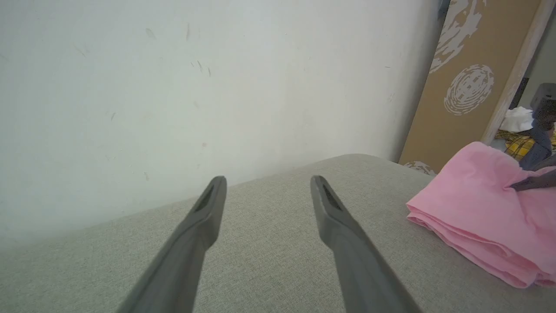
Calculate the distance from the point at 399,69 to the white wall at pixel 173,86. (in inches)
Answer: 30.6 inches
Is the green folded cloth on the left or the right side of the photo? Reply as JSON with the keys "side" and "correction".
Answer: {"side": "right", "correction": "The folded cloth is pink, not green."}
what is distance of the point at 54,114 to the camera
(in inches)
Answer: 11.8 inches
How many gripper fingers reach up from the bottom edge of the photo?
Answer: Two fingers
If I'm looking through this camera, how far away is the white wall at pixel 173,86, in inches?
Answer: 15.0 inches
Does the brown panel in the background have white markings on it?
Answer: Yes, the brown panel has white markings on it.
